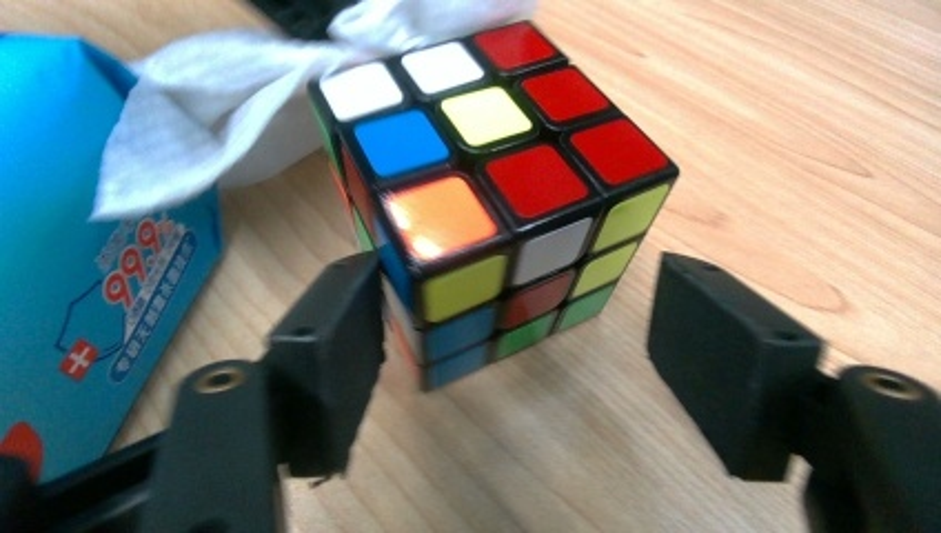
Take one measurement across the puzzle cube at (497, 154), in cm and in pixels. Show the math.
True size ≈ 7.7 cm
Endpoints: (454, 40), (565, 330)
Size in pixels = √((565 - 454)² + (330 - 40)²) = 311 px
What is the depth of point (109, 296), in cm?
10.1
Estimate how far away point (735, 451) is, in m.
0.070
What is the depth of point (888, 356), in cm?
13.4
